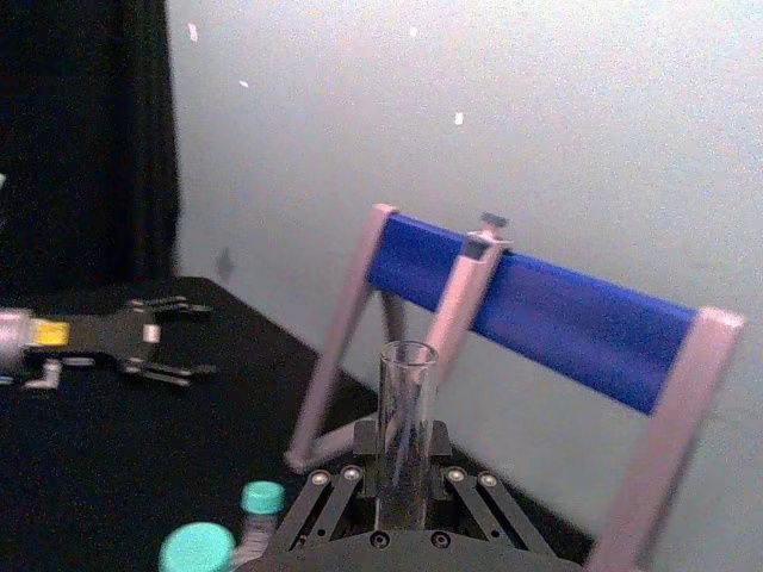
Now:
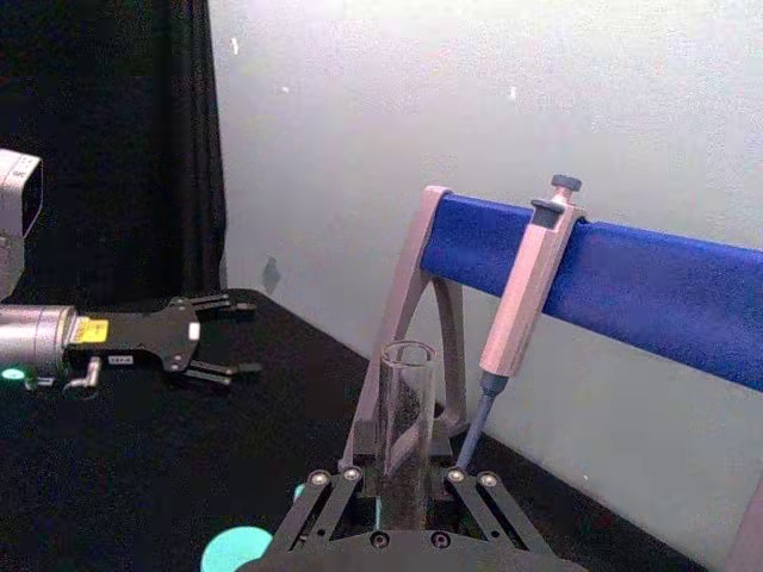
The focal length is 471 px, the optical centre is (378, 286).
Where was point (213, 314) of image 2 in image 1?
[171, 315]
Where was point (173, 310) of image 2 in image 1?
[131, 312]
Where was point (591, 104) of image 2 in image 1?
[527, 134]
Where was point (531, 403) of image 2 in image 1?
[467, 401]
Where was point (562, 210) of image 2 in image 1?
[489, 245]
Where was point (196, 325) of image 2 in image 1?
[153, 328]
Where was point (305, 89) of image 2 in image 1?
[262, 87]
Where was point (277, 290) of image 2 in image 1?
[231, 279]
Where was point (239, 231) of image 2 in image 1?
[194, 221]
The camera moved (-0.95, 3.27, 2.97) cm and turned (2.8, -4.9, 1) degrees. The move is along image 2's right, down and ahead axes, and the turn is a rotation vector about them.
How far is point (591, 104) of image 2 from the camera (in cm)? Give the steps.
Match in image 1: (527, 134)
Lens distortion: small
With the camera's turn undone = (527, 134) rotated by (-2.8, 4.9, -1) degrees = (567, 152)
Disparity in y = 152 - 104 = 48 px
Pixels from centre = 152 - 286 = -134 px
Depth = (focal length * move down - pixels from centre * move ahead) / disparity = (471 * 3.27 - (-134) * 2.97) / 48 = (1540.17 - (-397.98)) / 48 = 1938.15 / 48 = 40.4 cm
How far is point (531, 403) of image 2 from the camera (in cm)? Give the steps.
Match in image 1: (467, 401)
Lens distortion: small
With the camera's turn undone = (467, 401) rotated by (-2.8, 4.9, -1) degrees = (513, 426)
Disparity in y = 426 - 403 = 23 px
Pixels from centre = 426 - 286 = 140 px
Depth = (focal length * move down - pixels from centre * move ahead) / disparity = (471 * 3.27 - 140 * 2.97) / 23 = (1540.17 - 415.8) / 23 = 1124.37 / 23 = 48.9 cm
